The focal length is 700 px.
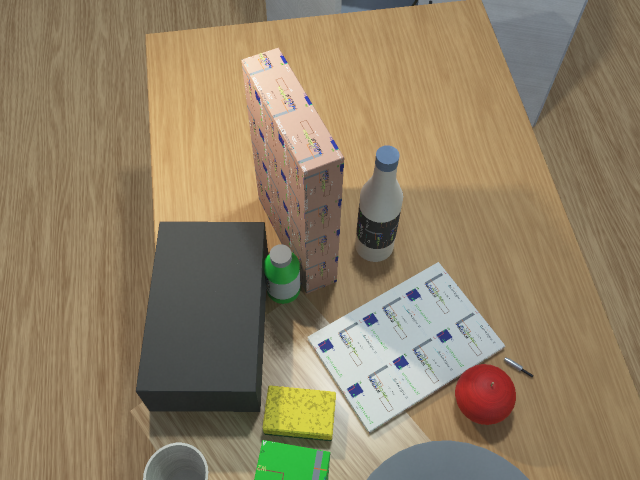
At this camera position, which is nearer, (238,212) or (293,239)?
(293,239)

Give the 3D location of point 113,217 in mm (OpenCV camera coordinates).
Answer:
(-540, -59, 1826)

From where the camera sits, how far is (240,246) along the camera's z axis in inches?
38.84

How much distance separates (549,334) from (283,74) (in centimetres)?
53.4

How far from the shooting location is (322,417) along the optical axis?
92.3 centimetres

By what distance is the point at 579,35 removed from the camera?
2.173 metres

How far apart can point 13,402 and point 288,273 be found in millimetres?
943

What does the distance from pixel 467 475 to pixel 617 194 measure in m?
1.219

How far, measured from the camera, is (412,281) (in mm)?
1046

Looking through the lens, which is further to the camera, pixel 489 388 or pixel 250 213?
pixel 250 213

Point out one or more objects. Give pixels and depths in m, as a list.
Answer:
- bottle [282,274]: 0.968 m

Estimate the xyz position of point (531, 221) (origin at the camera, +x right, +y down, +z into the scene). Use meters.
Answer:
(0.337, -0.029, 1.114)

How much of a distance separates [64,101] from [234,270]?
130.4 cm

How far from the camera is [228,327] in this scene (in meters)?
0.924

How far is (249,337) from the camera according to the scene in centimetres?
91.7

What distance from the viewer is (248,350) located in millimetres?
908

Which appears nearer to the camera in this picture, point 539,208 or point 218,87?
point 539,208

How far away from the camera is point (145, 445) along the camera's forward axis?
1.530 metres
